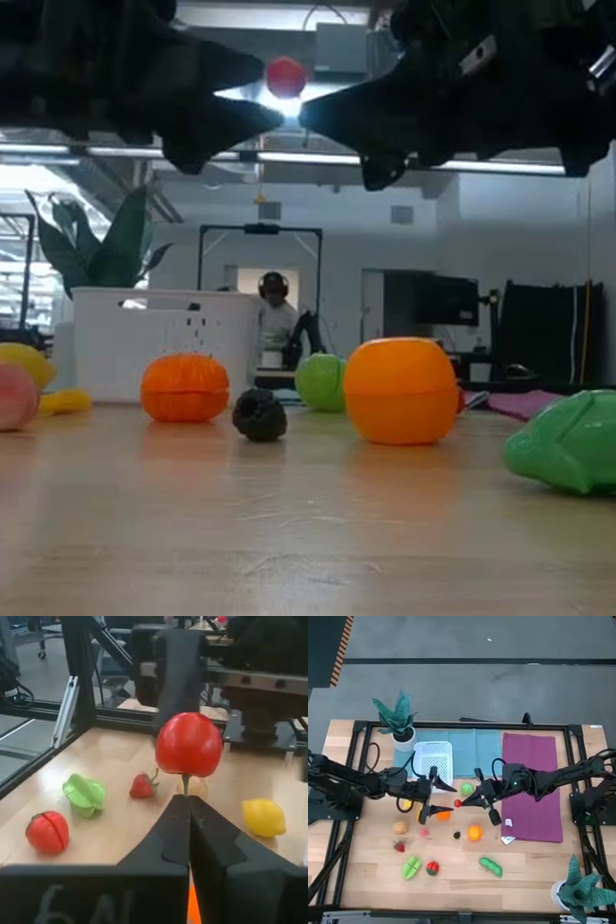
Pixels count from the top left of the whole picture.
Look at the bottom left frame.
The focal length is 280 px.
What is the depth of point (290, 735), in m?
0.51
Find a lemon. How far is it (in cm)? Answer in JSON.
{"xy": [264, 817], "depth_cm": 32.2}
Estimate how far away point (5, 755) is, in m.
2.32
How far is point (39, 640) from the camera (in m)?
4.22
